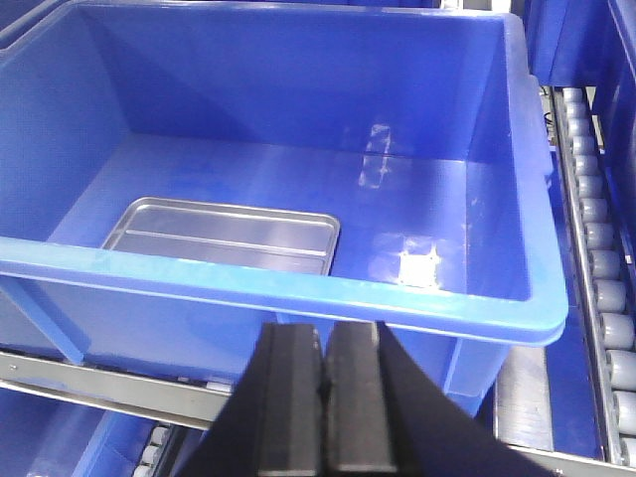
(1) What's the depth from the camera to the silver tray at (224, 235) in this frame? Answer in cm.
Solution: 51.1
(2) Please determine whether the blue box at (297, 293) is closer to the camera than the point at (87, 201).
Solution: Yes.
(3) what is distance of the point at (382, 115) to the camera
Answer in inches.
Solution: 21.6
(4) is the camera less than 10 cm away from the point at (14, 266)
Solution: No.
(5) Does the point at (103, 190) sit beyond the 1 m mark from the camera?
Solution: No.
